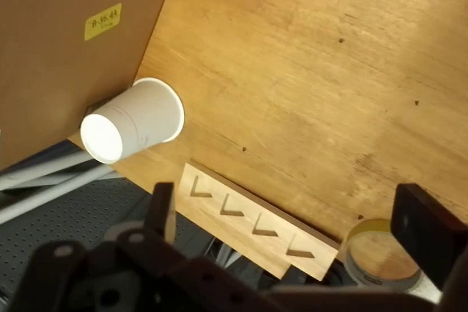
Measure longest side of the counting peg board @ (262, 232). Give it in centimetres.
21 centimetres, roughly.
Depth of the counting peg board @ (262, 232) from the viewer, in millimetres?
About 516 millimetres from the camera.
